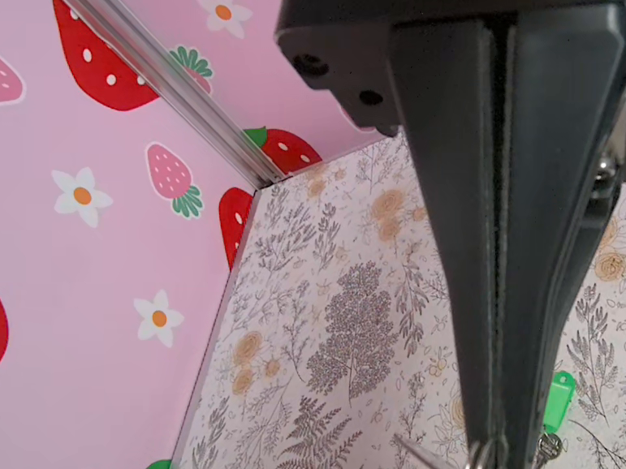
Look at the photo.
- Compute the depth of the spot at <409, 348> in camera coordinates. Answer in inches.
- About 20.0 in
- What margin of depth does the spot at <61, 135> have over the spot at <527, 135>, in inches?
- About 23.6 in
- Which sits closer to the camera, the spot at <90, 53> or the spot at <10, 238>, in this frame?
- The spot at <10, 238>
- Q: distance between the spot at <409, 348> and the spot at <218, 417>, in inches?
- About 9.1 in
- Estimate the distance that separates the spot at <90, 53> and the spot at <61, 135>. Answer in inches.
- About 4.6 in
- Depth estimate for the spot at <218, 417>, please. Answer in inches.
- About 24.7 in
